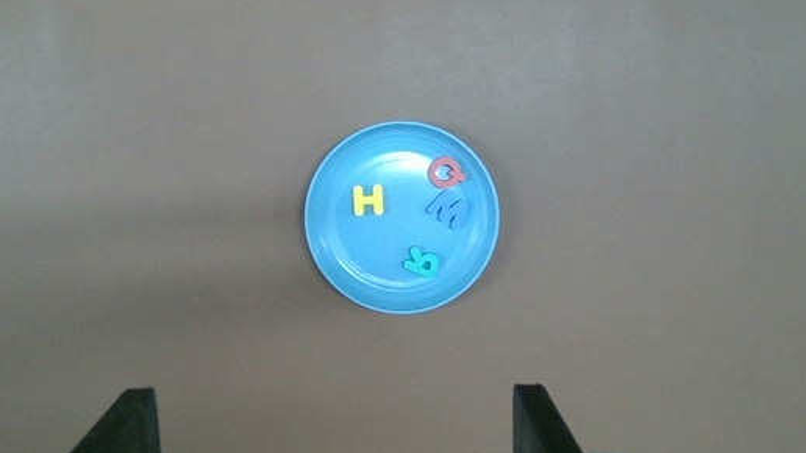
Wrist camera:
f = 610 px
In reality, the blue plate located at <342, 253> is 7.8 inches wide.
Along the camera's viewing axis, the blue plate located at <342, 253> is 25.0 inches out.
